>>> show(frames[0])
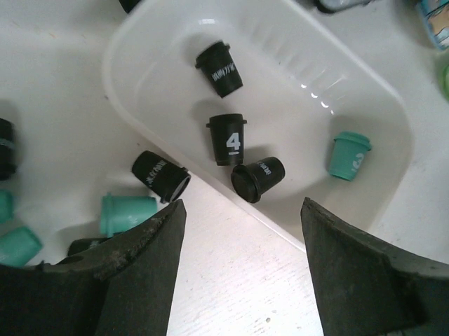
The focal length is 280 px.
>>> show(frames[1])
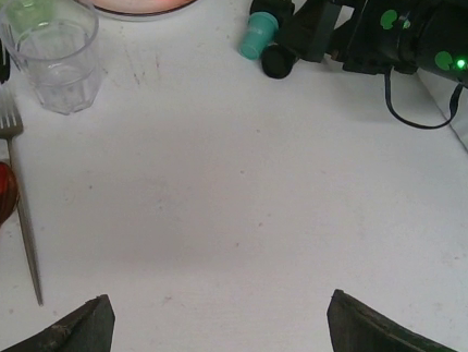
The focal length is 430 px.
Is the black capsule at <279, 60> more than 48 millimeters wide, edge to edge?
no
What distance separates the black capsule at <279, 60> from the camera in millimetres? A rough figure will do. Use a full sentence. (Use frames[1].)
The distance from the camera to the black capsule at <279, 60> is 453 millimeters.
